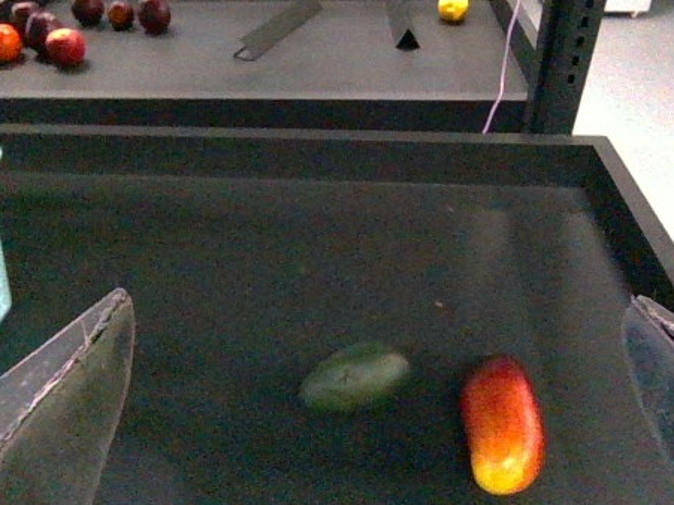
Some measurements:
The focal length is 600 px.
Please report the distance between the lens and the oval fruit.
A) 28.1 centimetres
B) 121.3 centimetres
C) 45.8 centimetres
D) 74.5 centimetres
C
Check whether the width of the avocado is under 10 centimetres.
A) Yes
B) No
A
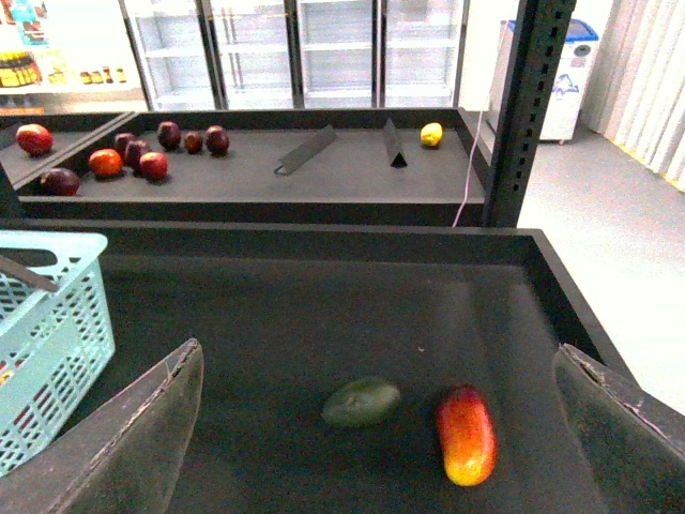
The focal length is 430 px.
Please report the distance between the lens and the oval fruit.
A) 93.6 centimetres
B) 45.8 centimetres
B
